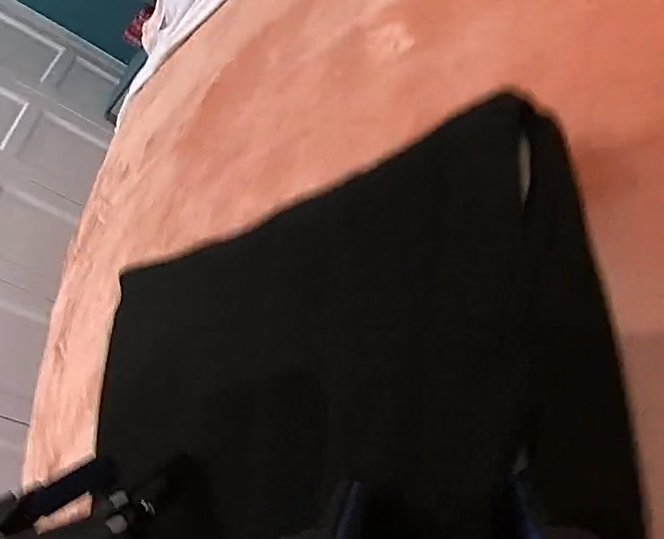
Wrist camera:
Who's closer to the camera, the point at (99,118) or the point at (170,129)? The point at (170,129).
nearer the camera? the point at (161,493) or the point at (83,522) The point at (83,522).
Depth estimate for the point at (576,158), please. 201 millimeters.
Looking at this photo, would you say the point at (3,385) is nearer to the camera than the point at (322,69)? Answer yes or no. No.
